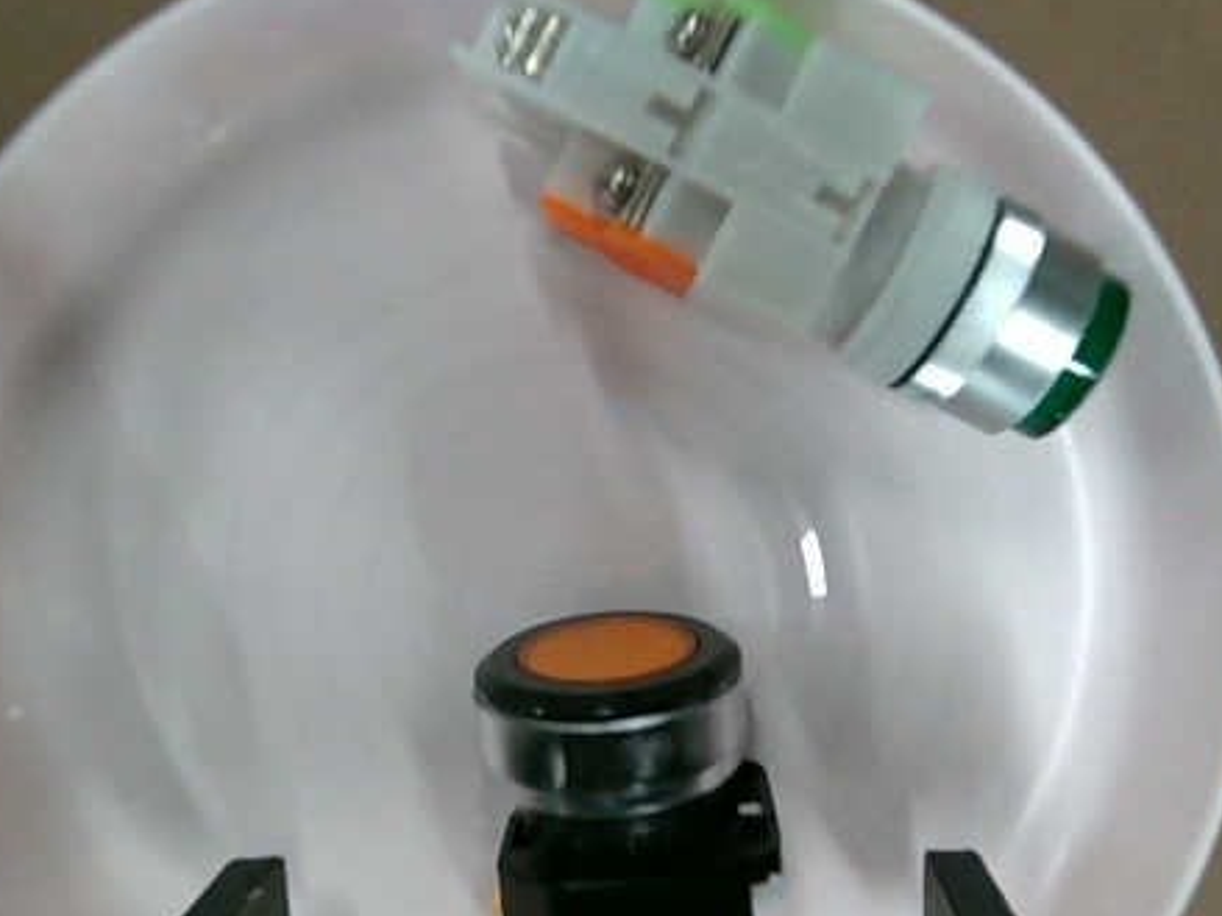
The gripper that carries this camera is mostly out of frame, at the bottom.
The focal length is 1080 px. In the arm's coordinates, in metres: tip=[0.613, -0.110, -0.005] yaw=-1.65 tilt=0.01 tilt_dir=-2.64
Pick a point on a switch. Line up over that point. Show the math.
Switch: at (611, 769)
Going straight down, the gripper lands at: (606, 872)
Error right in the image ~ 0.003 m
Error up in the image ~ 0.029 m
Image right, in the arm's axes = (cos(yaw), sin(yaw)) = (cos(-1.65), sin(-1.65)) = (-0.079, -0.997)
Image up, in the arm's axes = (-sin(yaw), cos(yaw)) = (0.997, -0.079)
Move = error right * image right + error up * image up = 0.003 * (-0.079, -0.997) + 0.029 * (0.997, -0.079) = (0.029, -0.005) m
Goal = tip + move = (0.613, -0.110) + (0.029, -0.005) = (0.642, -0.115) m
Length of the move = sqrt(0.029**2 + (-0.005)**2) = 0.029 m
Already lined up (within 0.02 m)? 0.029 >= 0.02, so no
